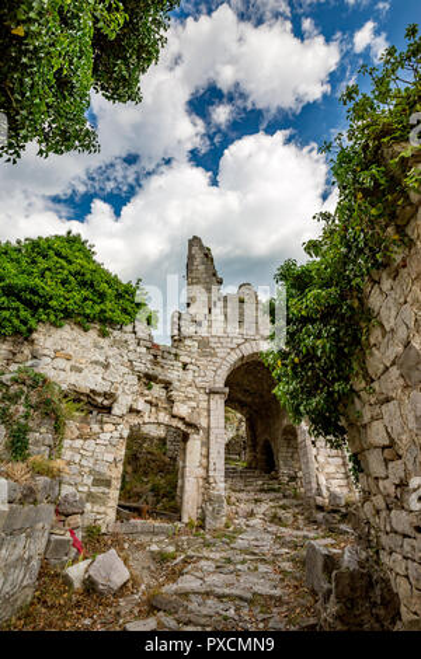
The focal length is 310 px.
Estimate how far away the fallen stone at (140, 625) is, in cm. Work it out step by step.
Edge pixels: (124, 628), (157, 622)
Physical span ≈ 34.2 cm
Span in the image = √((157 − 124)² + (628 − 622)²) = 34 px
Depth = focal length × physical span ÷ span in the image = 310 × 34.2 ÷ 34 = 311.8 cm
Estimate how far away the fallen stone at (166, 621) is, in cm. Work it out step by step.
Edge pixels: (157, 623), (178, 623)
Physical span ≈ 23.0 cm
Span in the image = 178 − 157 = 21 px
Depth = focal length × physical span ÷ span in the image = 310 × 23.0 ÷ 21 = 339.5 cm
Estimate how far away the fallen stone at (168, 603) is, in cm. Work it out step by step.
Edge pixels: (150, 599), (183, 606)
Physical span ≈ 39.5 cm
Span in the image = √((183 − 150)² + (606 − 599)²) = 34 px
Depth = focal length × physical span ÷ span in the image = 310 × 39.5 ÷ 34 = 360.1 cm
